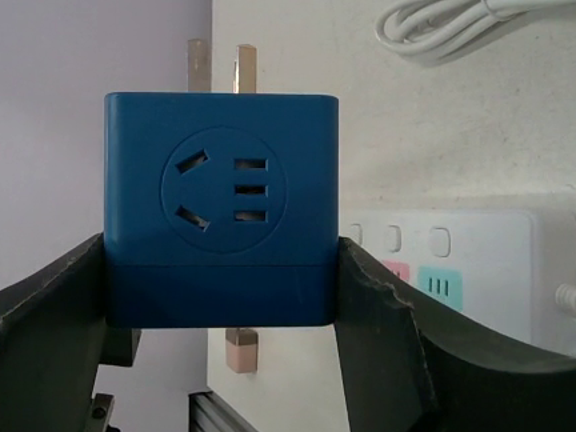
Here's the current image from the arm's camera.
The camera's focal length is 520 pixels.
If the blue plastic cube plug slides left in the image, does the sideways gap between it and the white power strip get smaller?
No.
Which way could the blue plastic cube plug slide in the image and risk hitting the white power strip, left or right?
Right.
